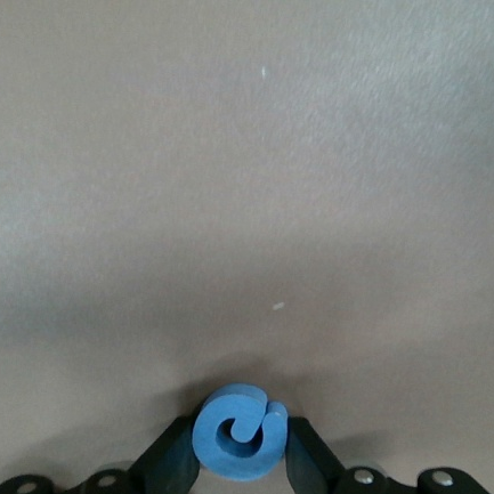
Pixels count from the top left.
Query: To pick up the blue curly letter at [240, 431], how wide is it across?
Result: 3.1 centimetres
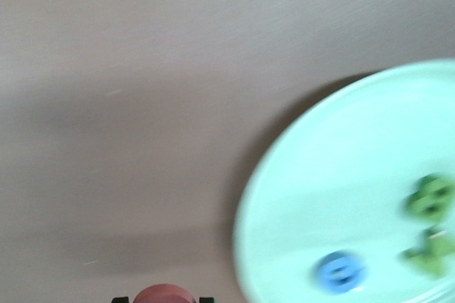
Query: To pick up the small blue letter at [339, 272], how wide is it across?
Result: 3.4 centimetres
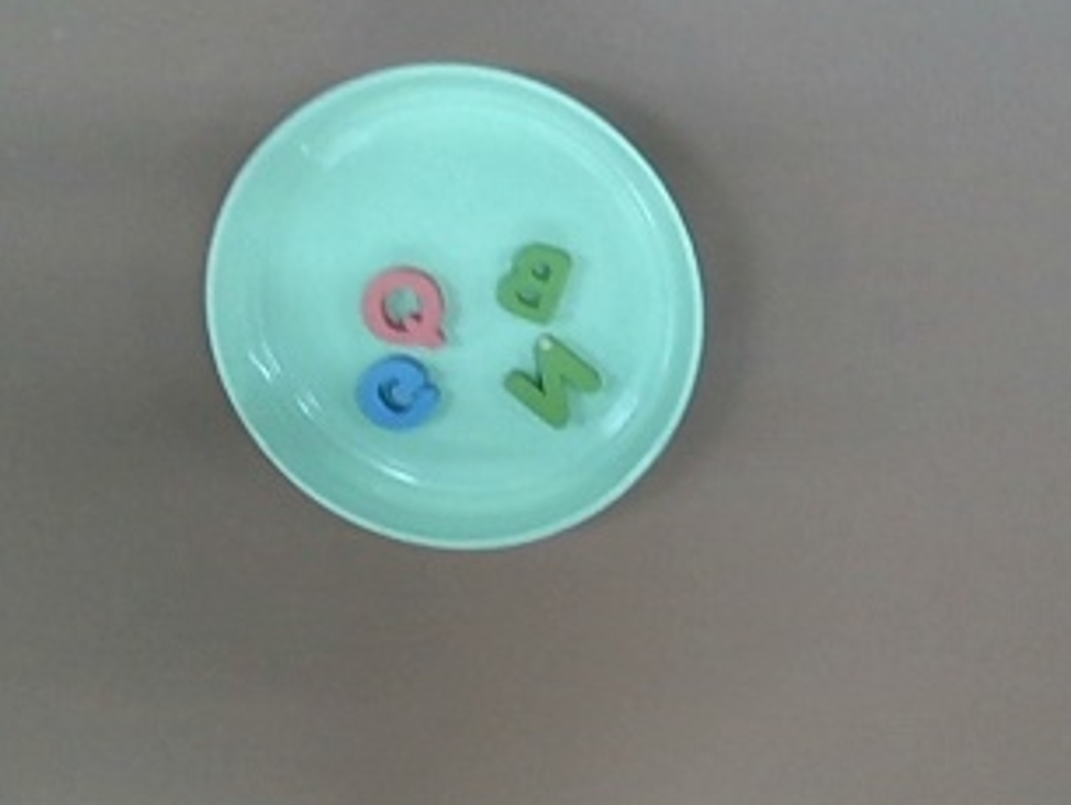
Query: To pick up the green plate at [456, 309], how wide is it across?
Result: 20.0 centimetres
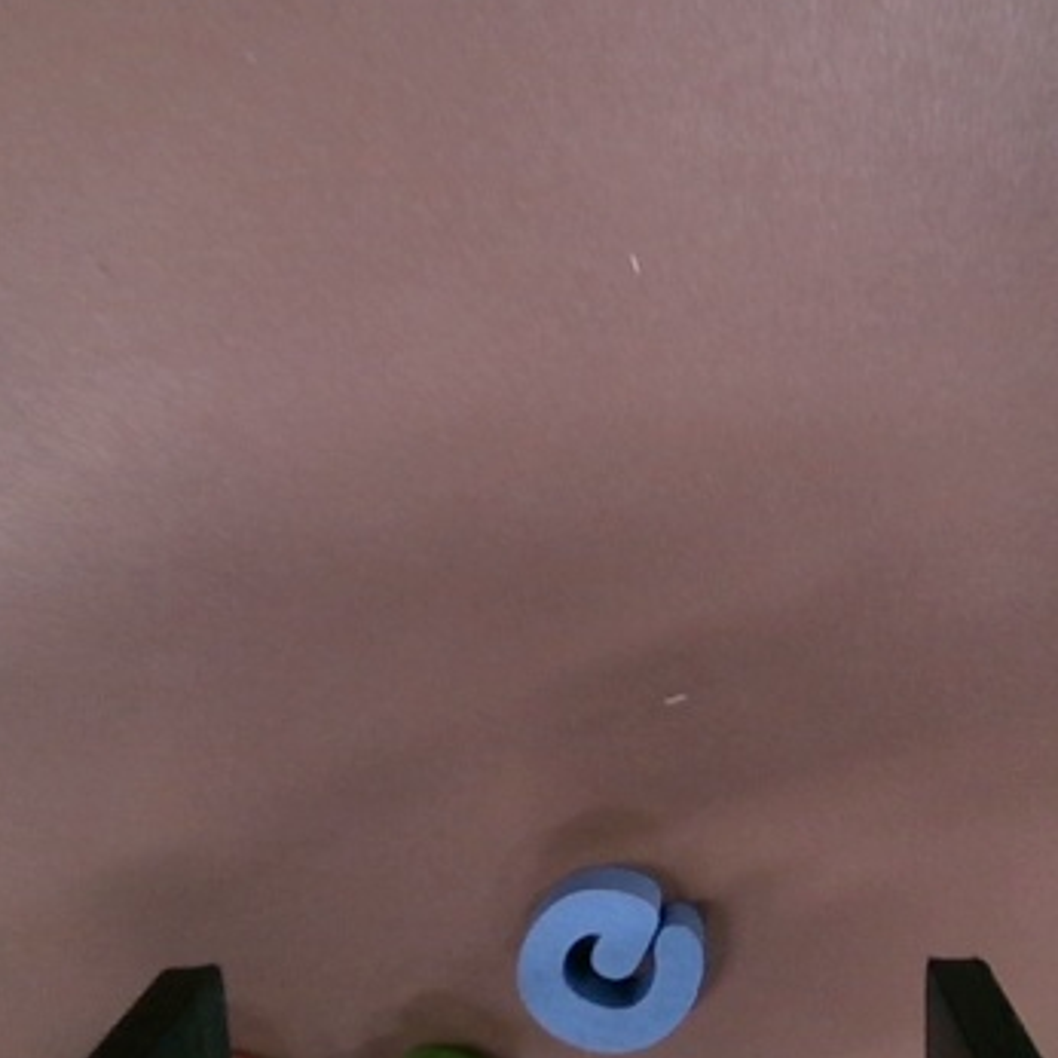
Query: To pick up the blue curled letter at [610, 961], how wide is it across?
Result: 3.2 centimetres
